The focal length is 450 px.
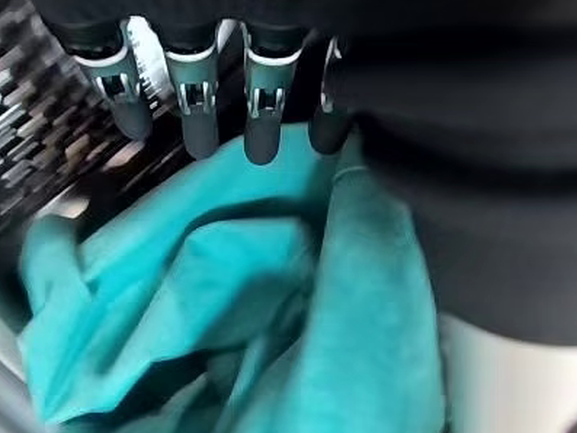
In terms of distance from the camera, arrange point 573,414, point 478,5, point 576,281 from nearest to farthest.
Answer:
point 478,5, point 576,281, point 573,414

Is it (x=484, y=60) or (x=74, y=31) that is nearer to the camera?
(x=484, y=60)

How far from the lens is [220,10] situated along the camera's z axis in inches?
2.83

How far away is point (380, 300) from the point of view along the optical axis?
0.12 m

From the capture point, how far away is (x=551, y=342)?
0.277ft

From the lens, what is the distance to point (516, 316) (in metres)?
0.08

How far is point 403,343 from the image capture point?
114 millimetres

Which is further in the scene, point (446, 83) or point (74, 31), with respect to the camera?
point (74, 31)

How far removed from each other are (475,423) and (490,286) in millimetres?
45

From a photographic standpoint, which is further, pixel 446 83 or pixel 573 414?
pixel 573 414

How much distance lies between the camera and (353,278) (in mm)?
119

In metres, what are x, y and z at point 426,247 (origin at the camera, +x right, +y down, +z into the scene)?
(0.026, 0.006, 0.090)

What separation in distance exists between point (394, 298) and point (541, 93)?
70 mm

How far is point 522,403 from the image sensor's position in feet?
0.33

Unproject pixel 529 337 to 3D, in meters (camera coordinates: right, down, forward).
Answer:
(0.042, 0.021, 0.086)

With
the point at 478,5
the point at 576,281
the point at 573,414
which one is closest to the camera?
the point at 478,5

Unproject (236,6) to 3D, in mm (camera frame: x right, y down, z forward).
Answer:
(-8, -33, 70)

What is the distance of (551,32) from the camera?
49 millimetres

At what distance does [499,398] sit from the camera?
0.10 m

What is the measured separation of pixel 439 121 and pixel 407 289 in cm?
5.8

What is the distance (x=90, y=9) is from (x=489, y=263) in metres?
0.08

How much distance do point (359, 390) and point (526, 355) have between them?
0.133 ft
